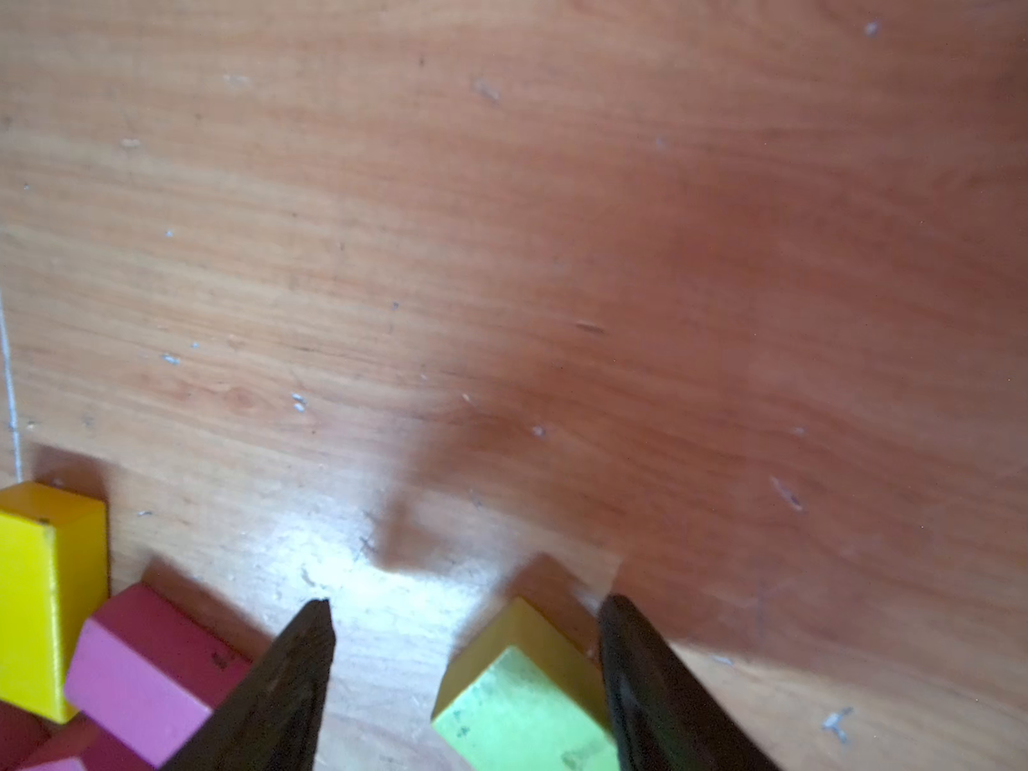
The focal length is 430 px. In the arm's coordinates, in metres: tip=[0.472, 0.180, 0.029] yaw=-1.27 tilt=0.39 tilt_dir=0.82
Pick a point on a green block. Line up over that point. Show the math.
Green block: pixel (522, 708)
Spot straight below the gripper: (481, 596)
Gap right in the image ≈ 0.011 m
Gap up in the image ≈ -0.013 m
Image right, in the arm's axes = (cos(yaw), sin(yaw)) = (cos(-1.27), sin(-1.27)) = (0.296, -0.955)
Image up, in the arm's axes = (-sin(yaw), cos(yaw)) = (0.955, 0.296)
Move = gap right · image right + gap up · image up = 0.011 · (0.296, -0.955) + (-0.013) · (0.955, 0.296) = (-0.009, -0.014) m
New position = tip + move = (0.472, 0.180) + (-0.009, -0.014) = (0.463, 0.166) m
Distance to move = √((-0.009)² + (-0.014)²) = 0.017 m
Already lined up (within 0.02 m)? 0.017 < 0.02, so yes
